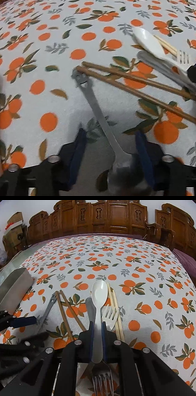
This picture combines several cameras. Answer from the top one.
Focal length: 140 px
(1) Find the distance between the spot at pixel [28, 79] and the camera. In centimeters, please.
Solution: Looks like 17.0 cm.
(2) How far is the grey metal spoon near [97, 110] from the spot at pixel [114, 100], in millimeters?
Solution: It's about 21 mm.
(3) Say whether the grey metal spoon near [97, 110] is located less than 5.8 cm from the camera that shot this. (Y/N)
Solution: N
